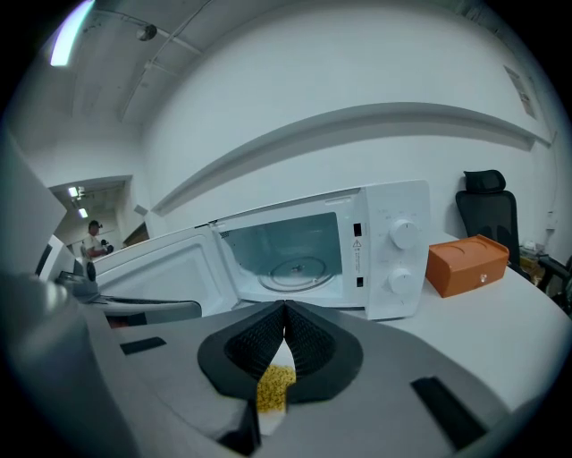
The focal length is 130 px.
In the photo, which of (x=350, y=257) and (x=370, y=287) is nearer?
(x=370, y=287)

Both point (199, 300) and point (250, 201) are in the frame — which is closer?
point (199, 300)

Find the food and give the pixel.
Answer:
(275, 385)

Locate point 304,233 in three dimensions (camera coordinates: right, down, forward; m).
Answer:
(0.070, 0.007, 0.527)

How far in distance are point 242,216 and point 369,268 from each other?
0.259 metres

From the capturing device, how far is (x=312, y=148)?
815 millimetres

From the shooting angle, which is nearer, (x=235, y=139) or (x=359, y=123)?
(x=359, y=123)

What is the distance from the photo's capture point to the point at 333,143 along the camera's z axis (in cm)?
76.1

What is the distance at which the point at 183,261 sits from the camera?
0.249 meters

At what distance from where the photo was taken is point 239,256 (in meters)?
0.414

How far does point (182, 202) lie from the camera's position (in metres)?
1.394

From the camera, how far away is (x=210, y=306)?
28.6 centimetres

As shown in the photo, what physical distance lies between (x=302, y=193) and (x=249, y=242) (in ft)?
1.951

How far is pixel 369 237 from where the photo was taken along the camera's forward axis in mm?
179

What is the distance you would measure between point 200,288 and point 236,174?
1.022 meters

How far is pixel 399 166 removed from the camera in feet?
2.153

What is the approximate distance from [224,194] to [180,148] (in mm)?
734

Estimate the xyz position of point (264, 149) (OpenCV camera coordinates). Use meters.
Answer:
(-0.170, -0.627, 0.927)
